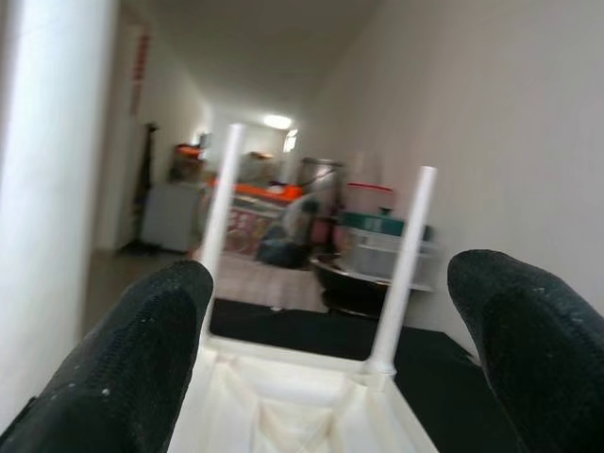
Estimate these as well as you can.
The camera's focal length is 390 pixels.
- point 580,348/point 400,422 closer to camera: point 580,348
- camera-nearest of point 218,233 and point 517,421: point 517,421
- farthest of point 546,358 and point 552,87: point 552,87
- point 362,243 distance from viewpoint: 114.9 cm
